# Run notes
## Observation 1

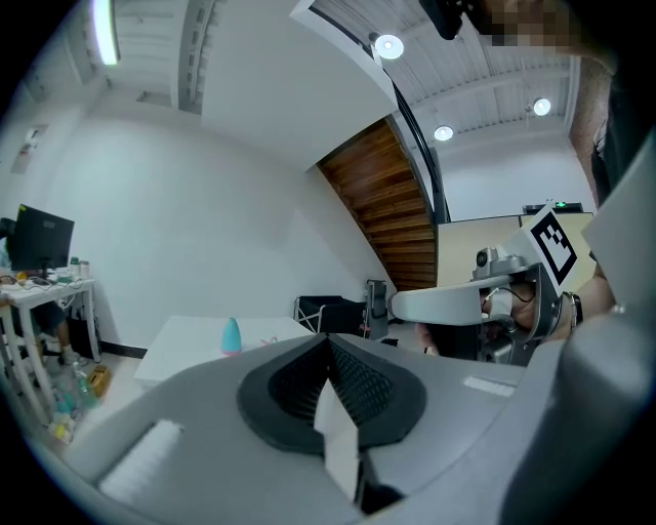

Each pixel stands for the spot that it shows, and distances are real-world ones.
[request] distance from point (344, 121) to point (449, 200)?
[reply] about 4.16 metres
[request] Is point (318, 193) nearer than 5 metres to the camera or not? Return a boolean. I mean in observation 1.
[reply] true
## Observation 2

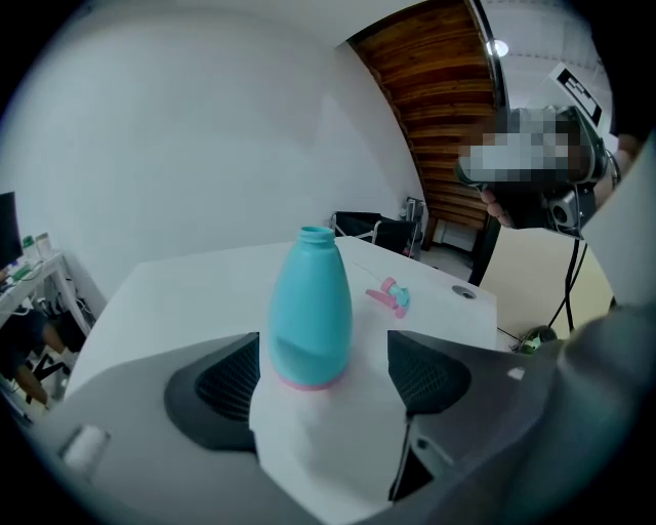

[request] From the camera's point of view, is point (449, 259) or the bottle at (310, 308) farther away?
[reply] point (449, 259)
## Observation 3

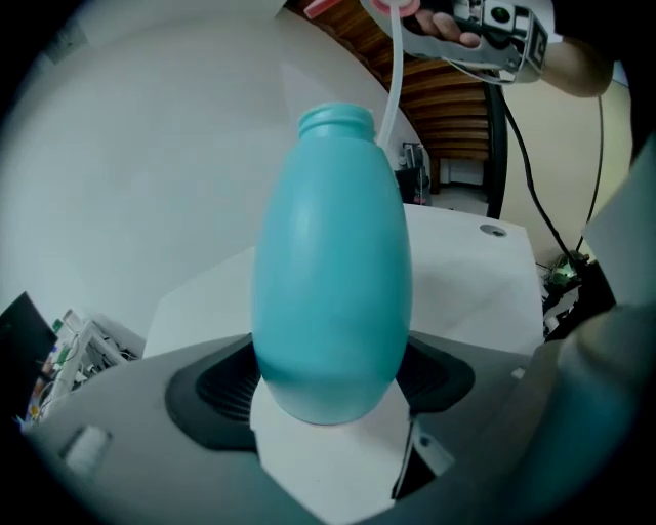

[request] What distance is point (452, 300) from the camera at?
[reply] about 0.15 metres
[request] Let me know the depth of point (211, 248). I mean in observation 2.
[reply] about 0.92 metres
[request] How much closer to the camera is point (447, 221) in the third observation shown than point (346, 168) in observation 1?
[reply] 1.65 metres
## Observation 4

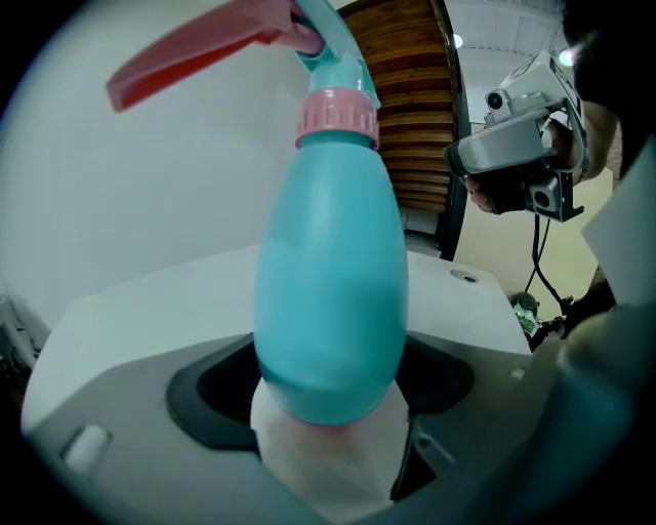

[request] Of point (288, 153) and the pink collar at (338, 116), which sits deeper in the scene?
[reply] point (288, 153)
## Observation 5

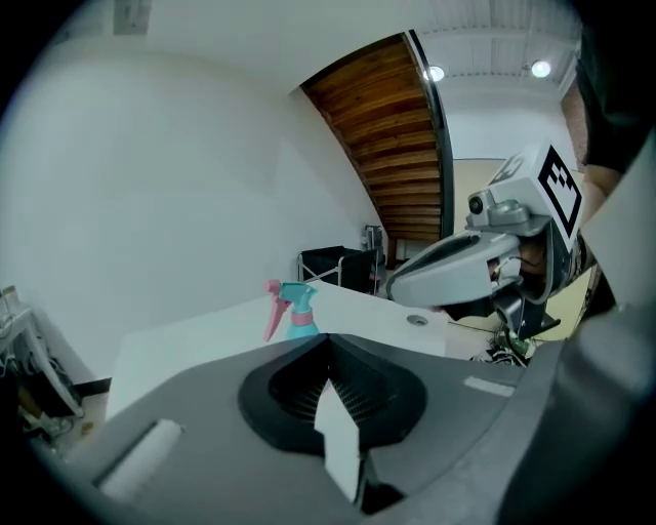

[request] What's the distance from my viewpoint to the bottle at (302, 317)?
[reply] about 0.19 metres
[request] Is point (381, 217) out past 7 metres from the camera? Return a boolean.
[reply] false
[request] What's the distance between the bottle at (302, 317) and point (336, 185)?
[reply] about 1.97 metres
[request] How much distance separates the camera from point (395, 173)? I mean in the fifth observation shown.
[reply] about 2.05 metres
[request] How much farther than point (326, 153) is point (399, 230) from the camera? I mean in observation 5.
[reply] about 1.53 metres
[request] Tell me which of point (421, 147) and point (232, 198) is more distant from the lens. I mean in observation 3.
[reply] point (421, 147)
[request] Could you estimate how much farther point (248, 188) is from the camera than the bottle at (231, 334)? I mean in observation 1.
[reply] about 1.01 metres
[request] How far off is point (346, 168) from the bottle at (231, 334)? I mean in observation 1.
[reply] about 2.23 metres
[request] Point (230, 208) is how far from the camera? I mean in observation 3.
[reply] about 0.89 metres
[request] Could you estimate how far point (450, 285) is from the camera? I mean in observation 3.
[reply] about 0.17 metres
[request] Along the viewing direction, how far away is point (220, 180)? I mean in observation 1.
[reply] about 1.30 metres
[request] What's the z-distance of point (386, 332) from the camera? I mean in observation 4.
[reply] about 0.07 metres
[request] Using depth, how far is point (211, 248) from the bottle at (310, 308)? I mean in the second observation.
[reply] about 1.15 metres
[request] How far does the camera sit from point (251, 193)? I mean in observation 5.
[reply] about 1.08 metres
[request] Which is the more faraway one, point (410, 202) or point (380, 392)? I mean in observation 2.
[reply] point (410, 202)
